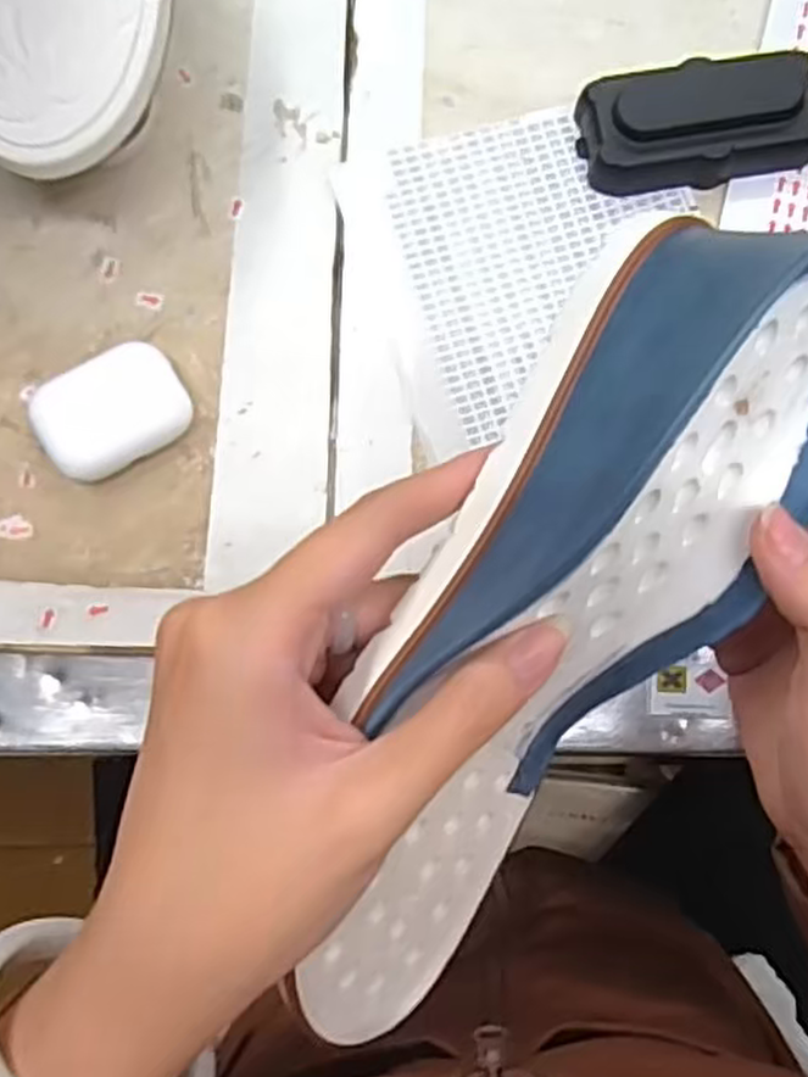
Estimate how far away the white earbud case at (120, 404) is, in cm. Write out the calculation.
Edges: (42, 448), (178, 375)
Physical size ~ 6.4 cm
Size in the image = sqrt((178 - 42)**2 + (448 - 375)**2) = 154 px
Focal length ~ 890 px
Distance = focal length * physical size / size in the image = 890 * 6.4 / 154 = 37.0 cm
